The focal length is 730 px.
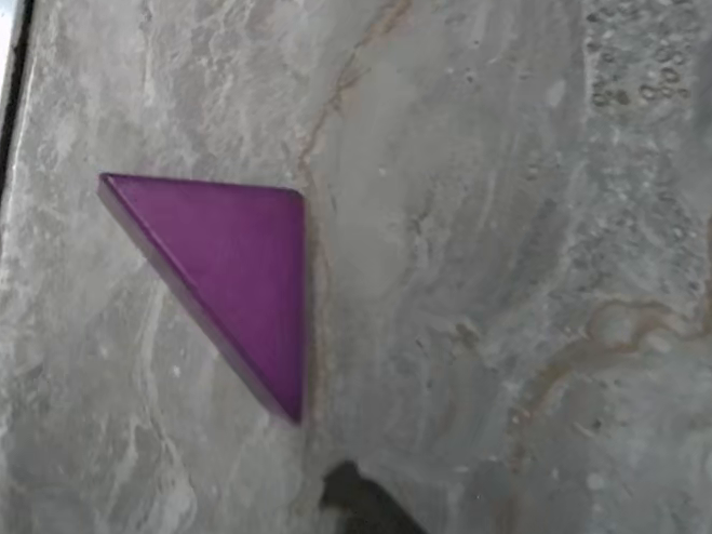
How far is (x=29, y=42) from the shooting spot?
163 millimetres

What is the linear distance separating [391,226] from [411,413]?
3.9cm

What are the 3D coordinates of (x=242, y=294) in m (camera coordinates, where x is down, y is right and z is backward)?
(0.005, -0.022, -0.151)

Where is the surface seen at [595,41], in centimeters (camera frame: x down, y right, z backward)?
(-5.4, 5.6, -20.9)

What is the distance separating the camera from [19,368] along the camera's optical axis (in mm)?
158

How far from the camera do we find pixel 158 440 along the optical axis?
0.168 metres

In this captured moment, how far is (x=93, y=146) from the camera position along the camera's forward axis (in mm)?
166

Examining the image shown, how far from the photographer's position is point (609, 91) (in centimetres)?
20.9

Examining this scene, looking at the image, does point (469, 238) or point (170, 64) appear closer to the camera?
point (170, 64)

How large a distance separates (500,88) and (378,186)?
0.039 metres

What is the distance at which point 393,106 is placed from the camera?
0.191 m

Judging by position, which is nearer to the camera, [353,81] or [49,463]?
[49,463]

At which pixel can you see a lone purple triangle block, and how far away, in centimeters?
[232,283], 15.0 centimeters

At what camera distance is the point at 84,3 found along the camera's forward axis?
16.7 centimetres

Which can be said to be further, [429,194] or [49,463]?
[429,194]

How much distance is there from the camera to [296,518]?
177 mm

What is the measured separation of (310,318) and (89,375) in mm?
53

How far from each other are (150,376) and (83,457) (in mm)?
22
